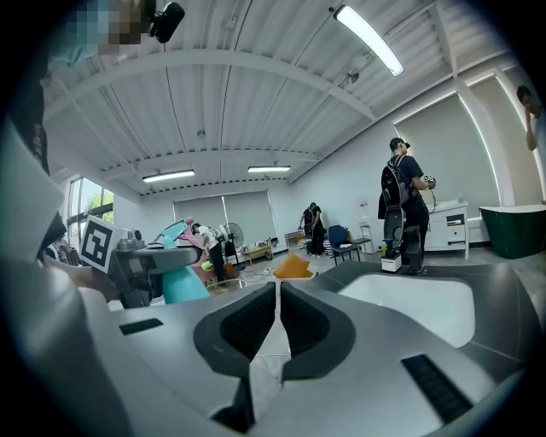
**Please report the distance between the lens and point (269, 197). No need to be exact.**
about 489 cm

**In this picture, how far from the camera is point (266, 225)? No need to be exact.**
about 482 cm

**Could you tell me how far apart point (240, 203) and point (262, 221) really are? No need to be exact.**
about 105 cm

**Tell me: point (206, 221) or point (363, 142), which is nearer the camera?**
point (363, 142)

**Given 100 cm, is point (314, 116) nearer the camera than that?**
no

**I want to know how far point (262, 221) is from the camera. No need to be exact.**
about 478 cm

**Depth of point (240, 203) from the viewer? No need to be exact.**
about 454 cm

